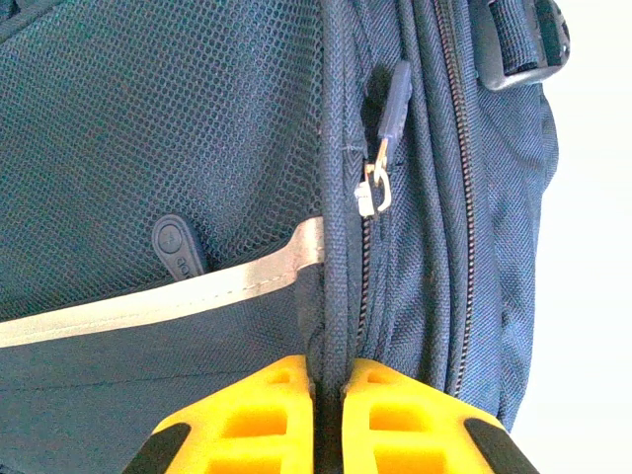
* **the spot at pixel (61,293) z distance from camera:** 5.0 inches
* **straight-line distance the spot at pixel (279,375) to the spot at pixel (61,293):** 3.6 inches
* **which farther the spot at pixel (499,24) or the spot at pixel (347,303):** the spot at pixel (499,24)
